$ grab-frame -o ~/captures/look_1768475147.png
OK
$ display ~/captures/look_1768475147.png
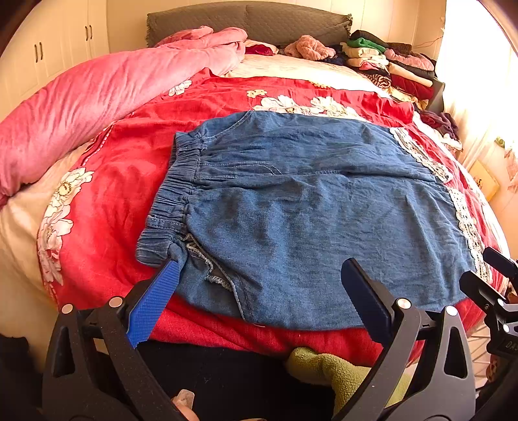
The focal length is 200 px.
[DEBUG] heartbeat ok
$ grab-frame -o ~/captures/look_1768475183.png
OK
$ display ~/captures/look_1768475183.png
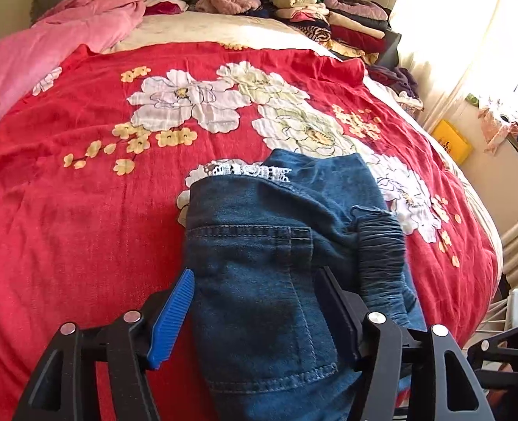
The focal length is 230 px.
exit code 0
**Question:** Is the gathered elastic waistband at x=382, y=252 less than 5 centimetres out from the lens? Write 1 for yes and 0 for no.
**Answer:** 0

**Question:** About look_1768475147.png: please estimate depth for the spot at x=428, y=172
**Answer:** 27.9 centimetres.

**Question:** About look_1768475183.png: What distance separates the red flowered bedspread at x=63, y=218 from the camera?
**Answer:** 14.8 centimetres.

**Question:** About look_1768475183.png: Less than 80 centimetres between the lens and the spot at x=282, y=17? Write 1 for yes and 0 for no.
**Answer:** 0

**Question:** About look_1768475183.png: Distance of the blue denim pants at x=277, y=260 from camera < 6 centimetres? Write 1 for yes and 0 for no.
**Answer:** 0

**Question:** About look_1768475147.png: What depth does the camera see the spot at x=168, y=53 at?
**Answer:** 44.5 centimetres.

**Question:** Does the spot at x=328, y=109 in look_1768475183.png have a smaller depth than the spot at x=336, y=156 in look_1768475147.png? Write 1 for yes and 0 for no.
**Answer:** 0

